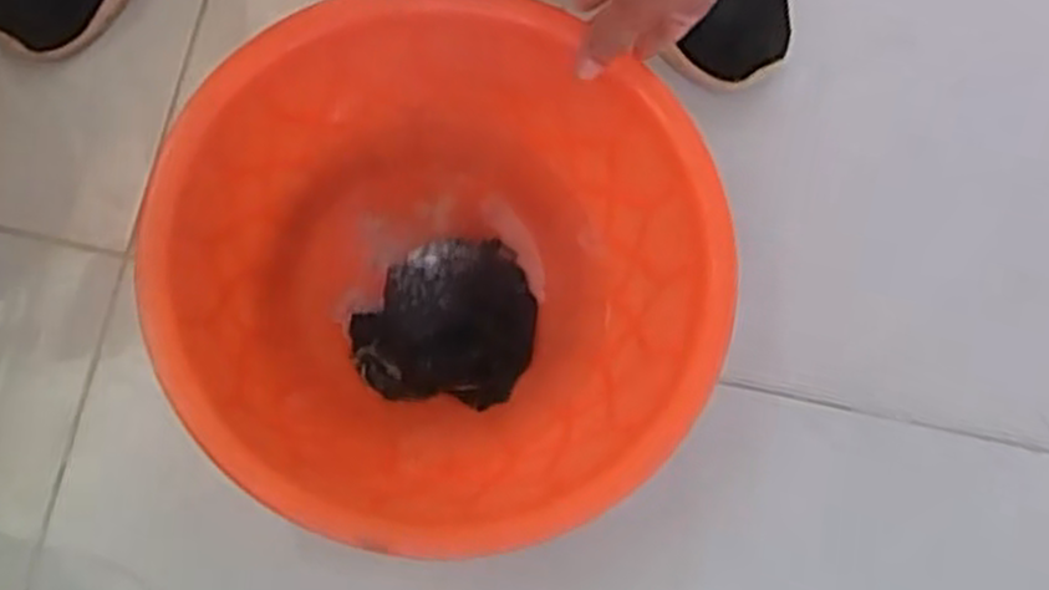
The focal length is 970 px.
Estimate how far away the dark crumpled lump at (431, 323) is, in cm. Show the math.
Edge pixels: (347, 324), (537, 323)
Actual size ~ 13.1 cm
Apparent size = sqrt((537 - 347)**2 + (324 - 323)**2) = 190 px
Distance from the camera = focal length * actual size / apparent size = 970 * 13.1 / 190 = 66.9 cm
